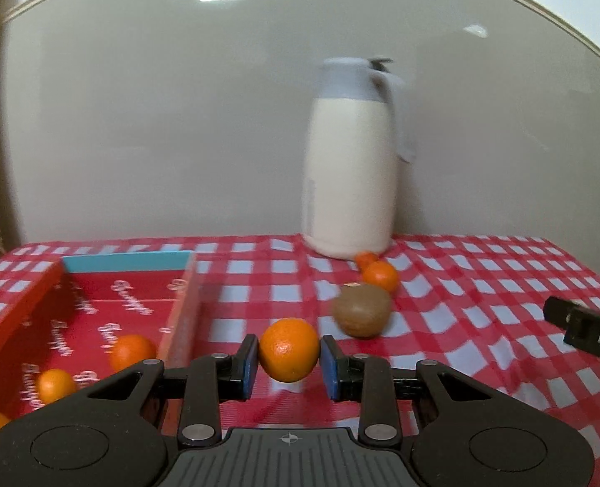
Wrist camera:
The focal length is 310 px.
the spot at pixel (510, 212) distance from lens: 558 millimeters
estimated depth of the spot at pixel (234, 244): 462 millimeters
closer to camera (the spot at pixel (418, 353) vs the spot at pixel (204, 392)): The spot at pixel (204, 392)
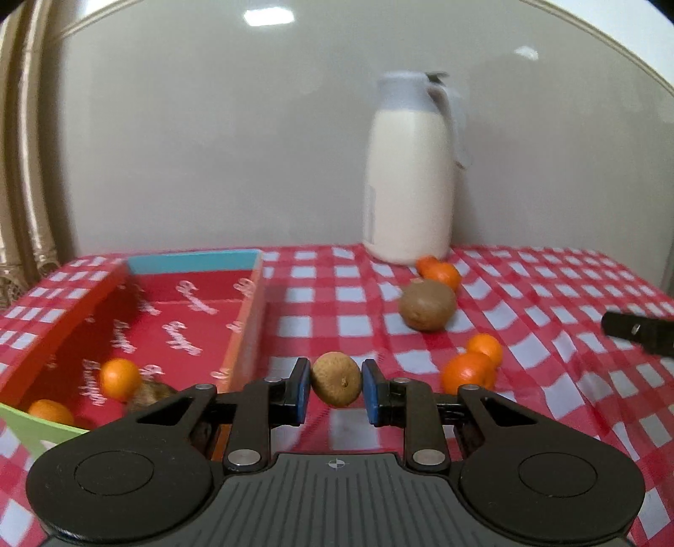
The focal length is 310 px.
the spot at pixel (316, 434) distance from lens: 185 millimeters
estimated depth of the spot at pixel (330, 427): 191 millimeters
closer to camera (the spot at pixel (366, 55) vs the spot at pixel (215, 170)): The spot at pixel (366, 55)
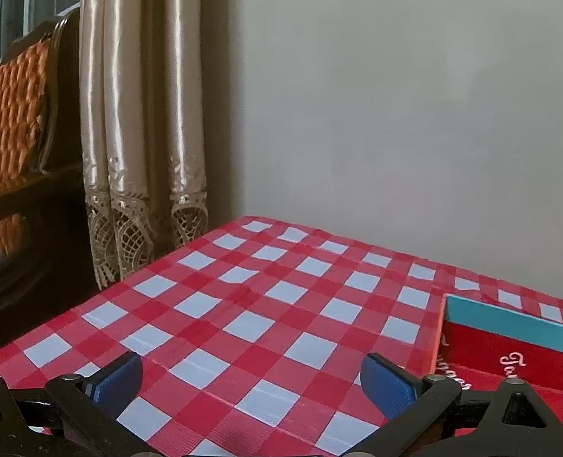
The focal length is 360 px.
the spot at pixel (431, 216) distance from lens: 464 millimeters
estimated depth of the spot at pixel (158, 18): 470 millimeters
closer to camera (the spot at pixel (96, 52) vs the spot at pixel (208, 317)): The spot at pixel (208, 317)
